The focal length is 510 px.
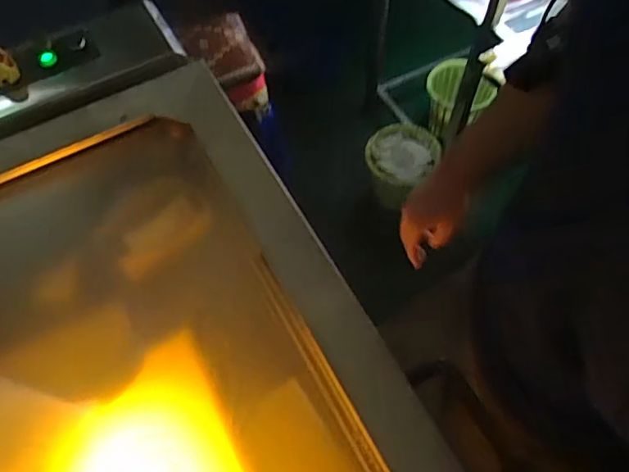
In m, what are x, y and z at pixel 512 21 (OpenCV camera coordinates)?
(0.518, -0.561, 1.324)

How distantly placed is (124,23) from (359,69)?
50.94 inches

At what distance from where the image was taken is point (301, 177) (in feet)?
6.993

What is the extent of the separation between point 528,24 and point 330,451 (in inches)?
45.26

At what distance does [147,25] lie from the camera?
968mm

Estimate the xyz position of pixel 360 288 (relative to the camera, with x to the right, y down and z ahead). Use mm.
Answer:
(94, 106, 1029)

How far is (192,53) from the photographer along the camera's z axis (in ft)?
5.393

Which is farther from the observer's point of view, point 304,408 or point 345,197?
point 345,197

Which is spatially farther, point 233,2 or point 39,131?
point 233,2

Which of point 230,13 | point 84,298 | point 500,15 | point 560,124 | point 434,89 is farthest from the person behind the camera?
point 434,89

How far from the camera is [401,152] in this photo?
1.810m

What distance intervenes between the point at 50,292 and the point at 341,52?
1.529 metres

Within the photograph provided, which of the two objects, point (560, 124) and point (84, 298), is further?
point (84, 298)

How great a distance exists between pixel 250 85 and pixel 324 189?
0.587 meters

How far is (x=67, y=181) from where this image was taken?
847 millimetres

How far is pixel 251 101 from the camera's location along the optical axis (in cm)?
176.6

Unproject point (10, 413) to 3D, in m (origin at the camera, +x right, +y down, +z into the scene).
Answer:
(-0.497, 0.290, 0.827)

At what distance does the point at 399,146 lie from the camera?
1.819 m

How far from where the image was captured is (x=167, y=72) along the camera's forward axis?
0.860 metres

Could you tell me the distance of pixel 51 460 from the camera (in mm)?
839

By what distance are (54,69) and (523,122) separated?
2.473 feet

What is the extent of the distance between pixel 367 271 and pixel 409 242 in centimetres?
35.3

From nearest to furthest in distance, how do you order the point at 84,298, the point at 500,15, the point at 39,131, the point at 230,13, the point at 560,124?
the point at 560,124 < the point at 39,131 < the point at 84,298 < the point at 500,15 < the point at 230,13
